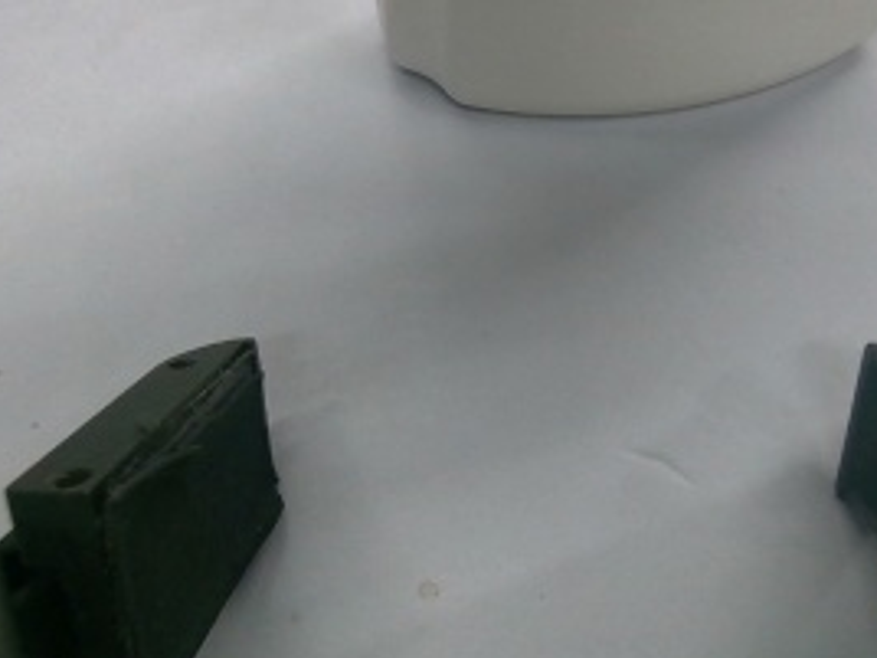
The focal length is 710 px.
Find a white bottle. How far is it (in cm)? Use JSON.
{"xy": [521, 57], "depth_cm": 12.6}
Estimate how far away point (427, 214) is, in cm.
12.4
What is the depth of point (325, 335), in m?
0.11
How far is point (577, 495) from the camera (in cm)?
10.3
